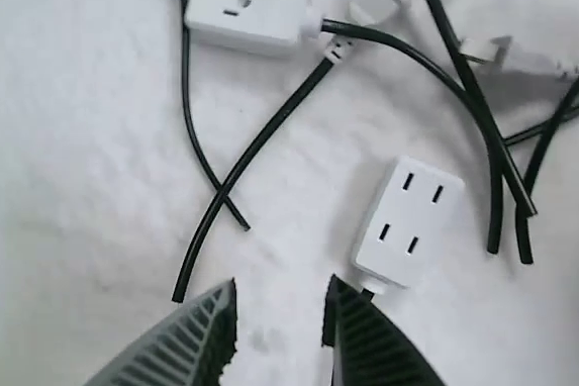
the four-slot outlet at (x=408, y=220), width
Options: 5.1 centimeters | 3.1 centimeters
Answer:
3.1 centimeters
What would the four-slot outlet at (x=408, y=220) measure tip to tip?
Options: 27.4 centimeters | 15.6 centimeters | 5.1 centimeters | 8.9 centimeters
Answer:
5.1 centimeters
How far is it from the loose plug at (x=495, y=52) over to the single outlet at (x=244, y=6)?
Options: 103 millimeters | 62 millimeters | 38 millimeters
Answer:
103 millimeters
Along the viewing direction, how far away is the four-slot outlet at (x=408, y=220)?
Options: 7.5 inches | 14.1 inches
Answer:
7.5 inches
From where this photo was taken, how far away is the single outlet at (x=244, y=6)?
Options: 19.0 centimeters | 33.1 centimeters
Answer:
19.0 centimeters
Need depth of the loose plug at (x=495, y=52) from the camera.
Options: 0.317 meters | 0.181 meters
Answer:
0.181 meters
